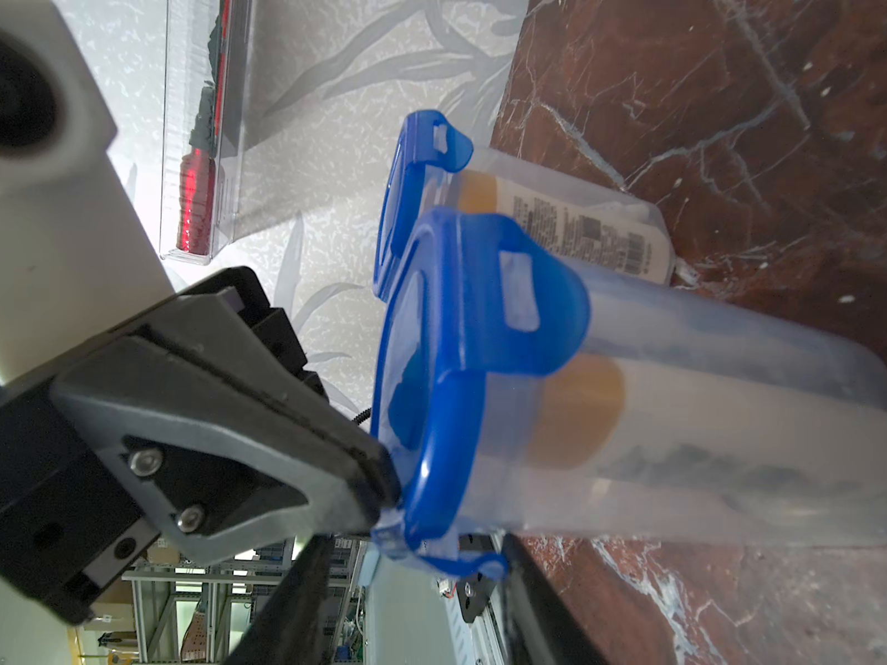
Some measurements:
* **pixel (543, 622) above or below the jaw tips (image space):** below
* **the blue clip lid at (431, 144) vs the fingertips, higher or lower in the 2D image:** higher
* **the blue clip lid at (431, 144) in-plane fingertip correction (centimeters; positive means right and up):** (+0.8, +8.4)
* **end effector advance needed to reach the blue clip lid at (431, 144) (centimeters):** 11.3
